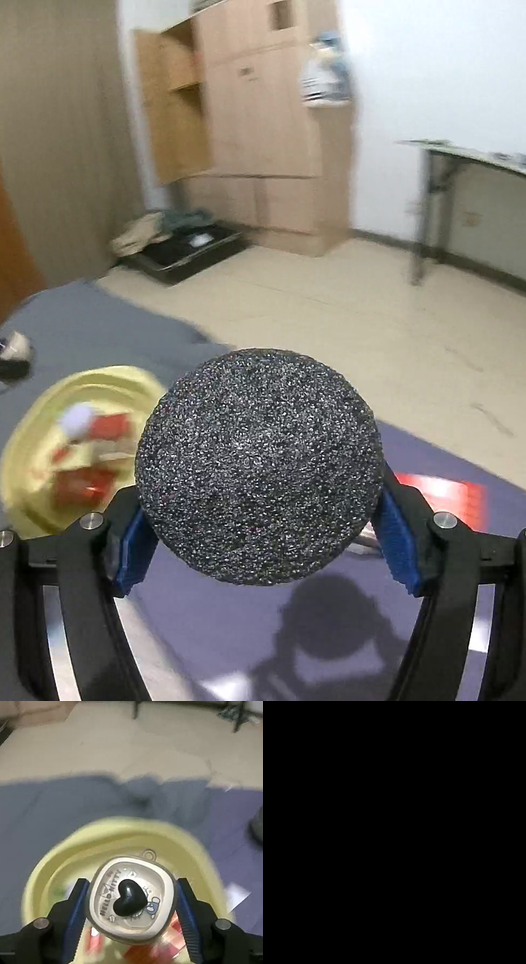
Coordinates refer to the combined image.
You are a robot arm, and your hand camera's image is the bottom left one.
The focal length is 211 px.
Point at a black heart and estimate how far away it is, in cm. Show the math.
Location: (130, 903)
Edge pixels: (119, 883), (135, 913)
Apparent size = √((135 − 119)² + (913 − 883)²) = 34 px
Actual size ≈ 1.9 cm
Distance = focal length × actual size ÷ apparent size = 211 × 1.9 ÷ 34 = 11.8 cm
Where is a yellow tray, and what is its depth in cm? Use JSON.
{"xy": [50, 875], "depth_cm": 28.0}
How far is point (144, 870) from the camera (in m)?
0.12
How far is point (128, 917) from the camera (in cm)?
10.8
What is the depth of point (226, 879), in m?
0.30
